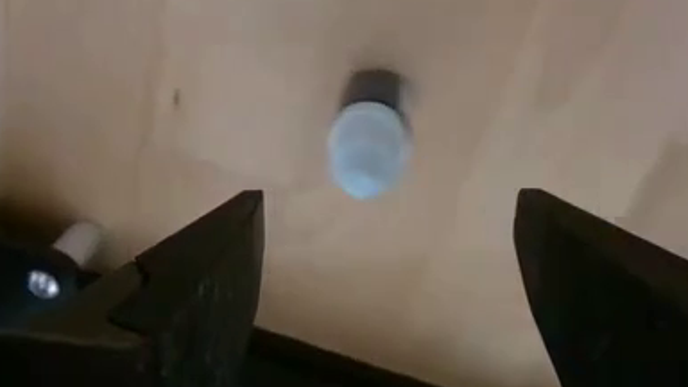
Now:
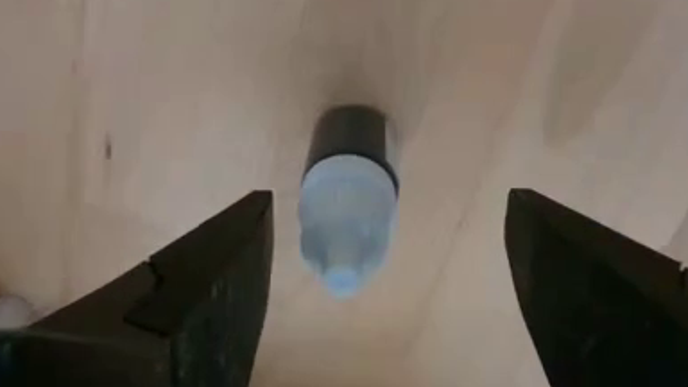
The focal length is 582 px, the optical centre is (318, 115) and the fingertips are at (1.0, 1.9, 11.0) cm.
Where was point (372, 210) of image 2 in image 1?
[388, 143]
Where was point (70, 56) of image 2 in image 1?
[153, 22]
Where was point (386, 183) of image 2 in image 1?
[398, 126]
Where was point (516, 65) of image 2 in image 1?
[509, 43]
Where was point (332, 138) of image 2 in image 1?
[358, 90]
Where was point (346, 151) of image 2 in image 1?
[370, 99]
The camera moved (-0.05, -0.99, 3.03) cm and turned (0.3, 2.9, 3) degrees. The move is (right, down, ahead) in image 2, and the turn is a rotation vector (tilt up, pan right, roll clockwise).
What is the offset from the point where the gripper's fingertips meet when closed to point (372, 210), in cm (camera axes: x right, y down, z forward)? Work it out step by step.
Match in image 1: (388, 143)
Lens distortion: small
Without the rotation = (388, 143) rotated by (-0.3, -2.9, -3) degrees = (360, 143)
Disparity in y = 143 - 210 = -67 px
Pixels from centre = 143 - 115 = 28 px
Depth = (focal length · move down - pixels from centre · move ahead) / disparity = (582 · (-0.99) - 28 · 3.03) / (-67) = (-576.18 - 84.84) / (-67) = -661.02 / (-67) = 9.9 cm
Right of the camera = (x - centre x) · depth / focal length = (372 - 318) · 9.9 / 582 = 0.9 cm
Down from the camera = (y - centre y) · depth / focal length = (210 - 115) · 9.9 / 582 = 1.6 cm
Offset = (right, down, depth) - fingertips = (0.9, 1.6, 9.9) - (1.0, 1.9, 11.0) = (-0.1, -0.3, -1.1) cm
Between the fingers? yes
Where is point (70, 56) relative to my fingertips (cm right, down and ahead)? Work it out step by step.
Match in image 1: (153, 22)
Lens distortion: small
Without the rotation = (153, 22) rotated by (-0.3, -2.9, -3) degrees = (116, 33)
Disparity in x = 116 - 70 = 46 px
Pixels from centre = 116 - 318 = -202 px
Depth = (focal length · move right - pixels from centre · move ahead) / disparity = (582 · (-0.05) - (-202) · 3.03) / 46 = (-29.1 - (-612.06)) / 46 = 582.96 / 46 = 12.7 cm
Right of the camera = (x - centre x) · depth / focal length = (70 - 318) · 12.7 / 582 = -5.4 cm
Down from the camera = (y - centre y) · depth / focal length = (56 - 115) · 12.7 / 582 = -1.3 cm
Offset = (right, down, depth) - fingertips = (-5.4, -1.3, 12.7) - (1.0, 1.9, 11.0) = (-6.4, -3.2, 1.7) cm
Between the fingers? no
